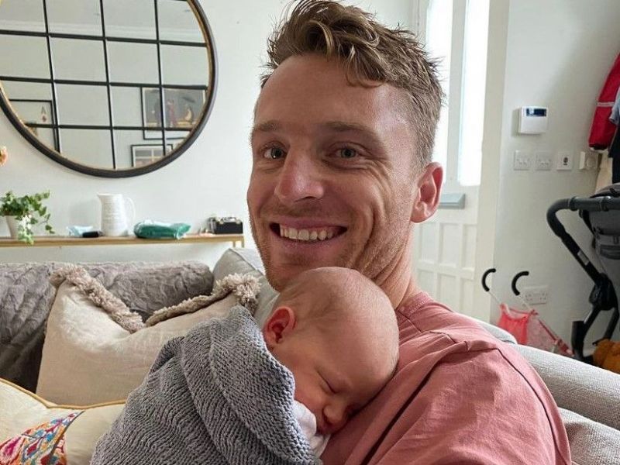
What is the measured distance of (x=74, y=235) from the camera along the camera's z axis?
291 centimetres

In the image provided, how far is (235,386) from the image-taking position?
55 centimetres

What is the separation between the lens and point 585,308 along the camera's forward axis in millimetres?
3047

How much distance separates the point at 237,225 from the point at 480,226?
5.26ft

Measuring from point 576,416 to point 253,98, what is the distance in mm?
2965

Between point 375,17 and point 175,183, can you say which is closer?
point 375,17

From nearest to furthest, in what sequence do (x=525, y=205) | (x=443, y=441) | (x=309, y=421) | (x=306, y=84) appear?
(x=443, y=441) < (x=309, y=421) < (x=306, y=84) < (x=525, y=205)

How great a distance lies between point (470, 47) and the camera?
324 centimetres

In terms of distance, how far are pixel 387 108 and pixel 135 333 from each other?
3.11 ft

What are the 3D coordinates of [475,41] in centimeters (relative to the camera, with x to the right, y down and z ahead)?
(117, -135, 320)

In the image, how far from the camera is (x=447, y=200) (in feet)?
11.1

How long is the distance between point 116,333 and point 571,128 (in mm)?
2838

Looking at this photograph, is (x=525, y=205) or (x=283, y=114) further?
(x=525, y=205)

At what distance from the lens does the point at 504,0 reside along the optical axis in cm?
266

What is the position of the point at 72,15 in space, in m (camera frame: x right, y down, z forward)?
(-1.51, -1.38, 2.88)

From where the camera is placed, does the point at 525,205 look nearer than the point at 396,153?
No

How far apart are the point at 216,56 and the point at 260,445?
3069 mm

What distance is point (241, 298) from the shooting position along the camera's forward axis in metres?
1.29

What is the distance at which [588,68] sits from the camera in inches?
112

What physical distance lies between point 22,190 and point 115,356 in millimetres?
2267

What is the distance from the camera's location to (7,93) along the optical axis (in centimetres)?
287

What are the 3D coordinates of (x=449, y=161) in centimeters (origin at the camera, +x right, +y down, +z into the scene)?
(107, -54, 346)

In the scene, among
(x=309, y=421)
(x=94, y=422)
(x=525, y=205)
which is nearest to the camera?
(x=309, y=421)
